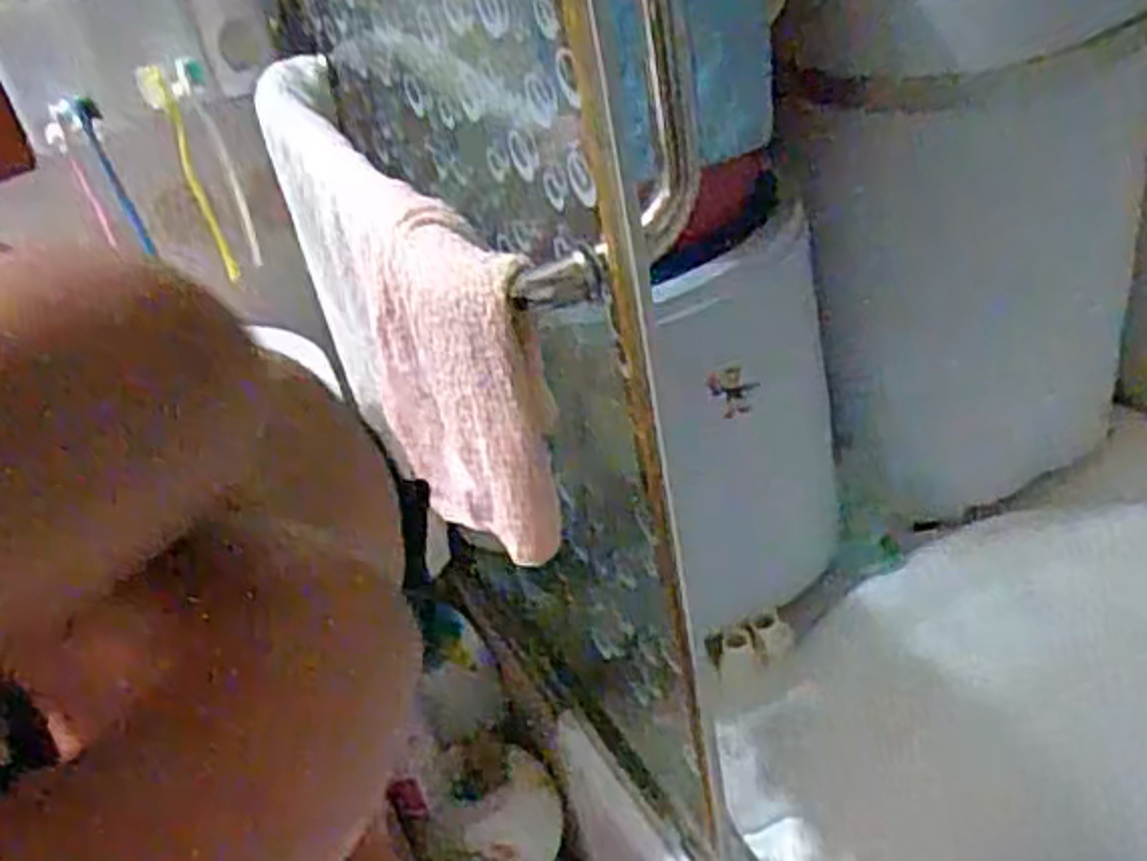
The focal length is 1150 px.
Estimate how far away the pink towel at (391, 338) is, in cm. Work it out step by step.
Edge pixels: (323, 57), (494, 538)
True size ≈ 27.0 cm
Size in pixels = √((494 - 323)² + (538 - 57)²) = 510 px
Distance = focal length · true size / size in pixels = 1150 · 27.0 / 510 = 60.9 cm
